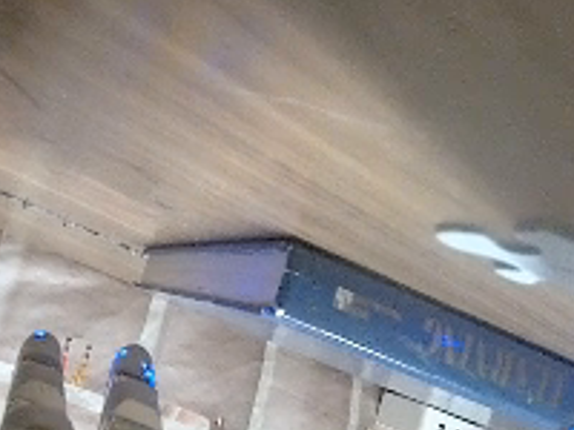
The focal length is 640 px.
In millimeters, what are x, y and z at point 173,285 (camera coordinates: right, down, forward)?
(-53, 30, 286)

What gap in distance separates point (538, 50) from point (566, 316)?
130 millimetres

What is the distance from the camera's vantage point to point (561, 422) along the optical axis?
0.820ft

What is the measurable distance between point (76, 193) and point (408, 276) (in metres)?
0.136

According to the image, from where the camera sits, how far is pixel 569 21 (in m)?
0.076

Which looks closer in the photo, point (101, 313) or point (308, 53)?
point (308, 53)

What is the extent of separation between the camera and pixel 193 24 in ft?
0.318

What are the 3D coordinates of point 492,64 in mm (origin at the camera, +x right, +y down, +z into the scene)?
(23, -16, 87)

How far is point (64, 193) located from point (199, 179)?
0.381 feet

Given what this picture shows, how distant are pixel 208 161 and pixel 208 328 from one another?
0.582 meters

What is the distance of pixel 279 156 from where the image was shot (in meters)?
0.139

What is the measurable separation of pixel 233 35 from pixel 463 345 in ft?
0.536

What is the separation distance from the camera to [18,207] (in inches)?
14.69

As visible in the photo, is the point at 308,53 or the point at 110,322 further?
the point at 110,322

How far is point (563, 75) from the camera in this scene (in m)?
0.086

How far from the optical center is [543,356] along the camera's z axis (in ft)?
0.815

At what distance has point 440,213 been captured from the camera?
145 mm

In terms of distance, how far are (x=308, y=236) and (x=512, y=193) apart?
3.36 inches

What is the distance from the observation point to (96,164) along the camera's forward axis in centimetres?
19.8

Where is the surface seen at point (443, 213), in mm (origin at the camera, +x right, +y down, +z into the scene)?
(30, 0, 145)
